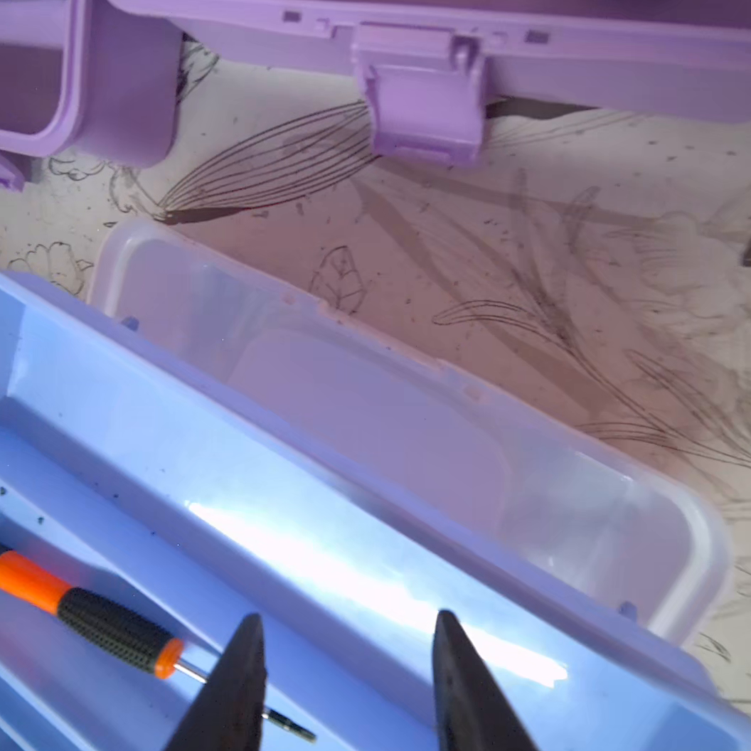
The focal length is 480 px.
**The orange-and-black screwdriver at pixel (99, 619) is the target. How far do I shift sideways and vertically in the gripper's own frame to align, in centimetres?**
left: 8.9 cm; down: 6.3 cm

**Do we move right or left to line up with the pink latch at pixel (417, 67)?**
right

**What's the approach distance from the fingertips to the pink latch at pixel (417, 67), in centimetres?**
13.0 cm

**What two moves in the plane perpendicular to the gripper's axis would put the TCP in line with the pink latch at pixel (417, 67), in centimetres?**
right: 2.3 cm; up: 10.1 cm

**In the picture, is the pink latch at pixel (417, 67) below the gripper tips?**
no

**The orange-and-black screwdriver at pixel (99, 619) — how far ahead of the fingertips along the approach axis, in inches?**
2.1 in

